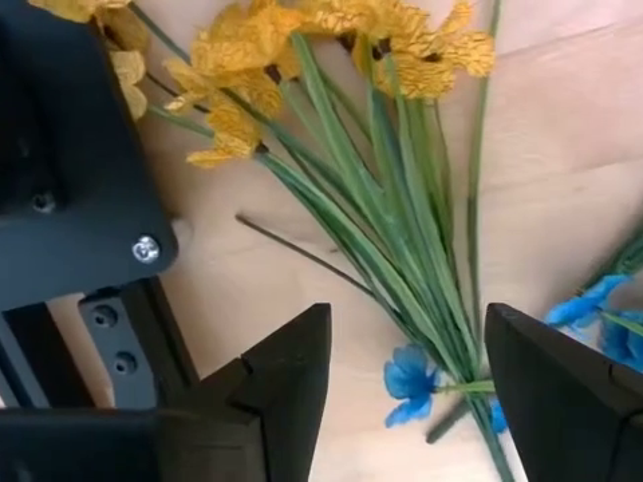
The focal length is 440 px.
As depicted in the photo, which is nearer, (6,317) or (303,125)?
(303,125)

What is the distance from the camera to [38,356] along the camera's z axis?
0.182m

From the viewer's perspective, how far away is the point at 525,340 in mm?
77

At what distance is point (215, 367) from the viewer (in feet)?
0.635

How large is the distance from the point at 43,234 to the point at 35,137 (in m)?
0.036

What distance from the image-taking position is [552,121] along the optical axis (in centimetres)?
15.1

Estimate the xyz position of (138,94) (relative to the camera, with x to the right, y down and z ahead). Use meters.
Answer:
(-0.061, -0.049, 0.151)

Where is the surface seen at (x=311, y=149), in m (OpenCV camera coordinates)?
(-0.003, -0.032, 0.151)

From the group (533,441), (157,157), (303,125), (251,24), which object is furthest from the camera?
(157,157)

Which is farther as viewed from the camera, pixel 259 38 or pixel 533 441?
pixel 259 38

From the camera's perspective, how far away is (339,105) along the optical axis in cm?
15.5

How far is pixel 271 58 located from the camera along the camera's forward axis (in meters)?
0.127

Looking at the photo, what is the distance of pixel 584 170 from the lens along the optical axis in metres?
0.155

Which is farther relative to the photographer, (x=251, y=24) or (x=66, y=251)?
(x=66, y=251)

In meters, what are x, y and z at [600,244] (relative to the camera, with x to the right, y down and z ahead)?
(0.110, 0.001, 0.161)

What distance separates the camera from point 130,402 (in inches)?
6.80

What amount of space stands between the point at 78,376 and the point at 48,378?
0.052ft

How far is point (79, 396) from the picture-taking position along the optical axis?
197 millimetres

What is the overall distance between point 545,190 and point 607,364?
0.352 feet

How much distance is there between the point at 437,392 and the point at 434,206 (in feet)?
0.265

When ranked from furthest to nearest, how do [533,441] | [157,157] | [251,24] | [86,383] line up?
1. [86,383]
2. [157,157]
3. [251,24]
4. [533,441]

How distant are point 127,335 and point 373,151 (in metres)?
0.112

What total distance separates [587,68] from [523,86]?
0.023 meters
